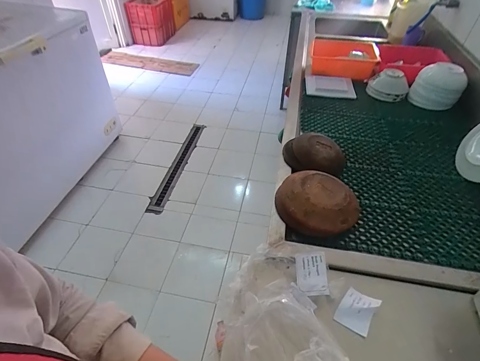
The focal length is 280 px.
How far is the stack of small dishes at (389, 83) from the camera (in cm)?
115.6
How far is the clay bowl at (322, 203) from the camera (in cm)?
70.4
